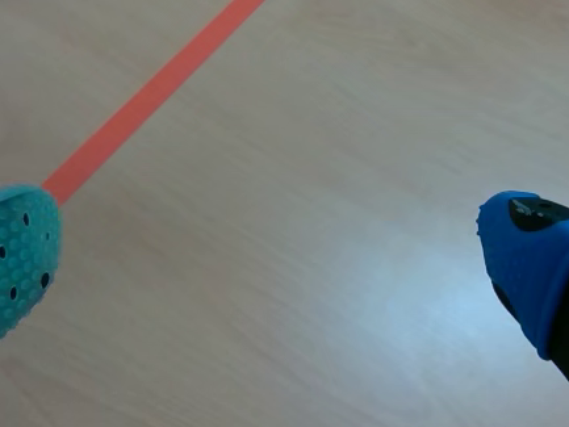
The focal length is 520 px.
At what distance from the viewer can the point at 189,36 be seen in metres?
0.39

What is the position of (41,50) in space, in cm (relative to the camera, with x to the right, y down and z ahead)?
(-17.4, -11.7, 37.4)

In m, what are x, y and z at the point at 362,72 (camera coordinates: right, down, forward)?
(0.059, -0.106, 0.382)

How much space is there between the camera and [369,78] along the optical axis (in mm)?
380

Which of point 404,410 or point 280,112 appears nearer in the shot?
point 404,410

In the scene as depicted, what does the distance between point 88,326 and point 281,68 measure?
0.22 meters

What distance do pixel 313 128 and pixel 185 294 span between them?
0.468 feet

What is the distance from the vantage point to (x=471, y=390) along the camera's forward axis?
0.940ft

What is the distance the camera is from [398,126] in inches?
14.28

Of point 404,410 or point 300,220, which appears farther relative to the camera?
point 300,220

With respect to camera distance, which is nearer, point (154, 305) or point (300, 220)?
point (154, 305)

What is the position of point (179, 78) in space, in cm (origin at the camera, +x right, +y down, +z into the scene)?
(-7.5, -9.7, 36.9)

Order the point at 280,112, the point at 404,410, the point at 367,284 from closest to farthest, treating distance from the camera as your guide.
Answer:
1. the point at 404,410
2. the point at 367,284
3. the point at 280,112

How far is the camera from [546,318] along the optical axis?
89 mm

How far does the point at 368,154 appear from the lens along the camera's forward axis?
35.1 centimetres

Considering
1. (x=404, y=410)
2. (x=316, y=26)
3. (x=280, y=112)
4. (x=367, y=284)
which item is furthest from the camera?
(x=316, y=26)

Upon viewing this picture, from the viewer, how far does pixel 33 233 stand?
0.350ft

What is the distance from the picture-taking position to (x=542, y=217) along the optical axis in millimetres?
88

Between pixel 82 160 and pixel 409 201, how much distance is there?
21.3 cm

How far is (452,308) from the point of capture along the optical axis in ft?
1.01

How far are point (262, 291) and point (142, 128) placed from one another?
13.9 cm

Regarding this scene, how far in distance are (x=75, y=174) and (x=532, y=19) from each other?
1.257 feet

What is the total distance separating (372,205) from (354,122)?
2.59 inches
